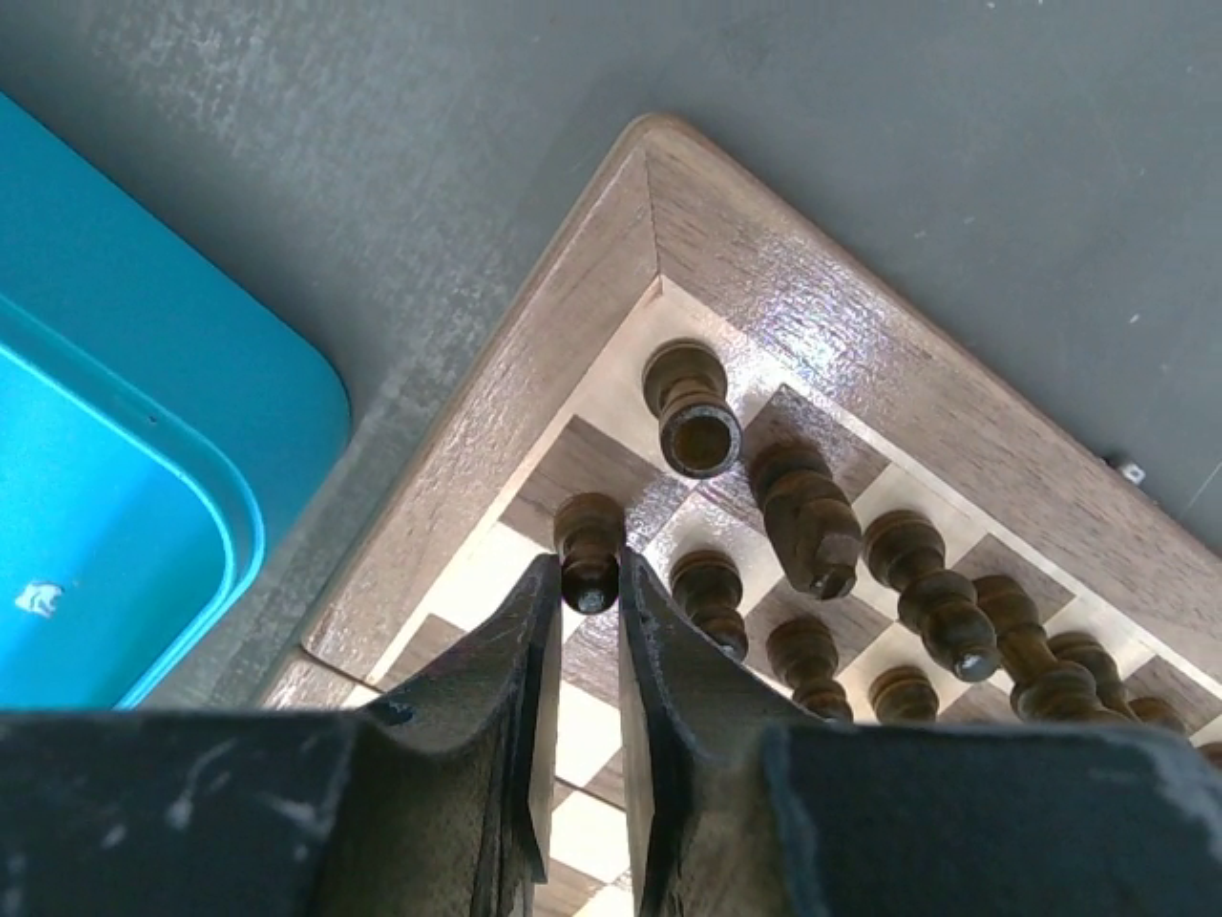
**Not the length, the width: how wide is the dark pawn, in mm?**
Looks like 12 millimetres.

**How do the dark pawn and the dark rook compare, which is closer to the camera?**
Looks like the dark rook.

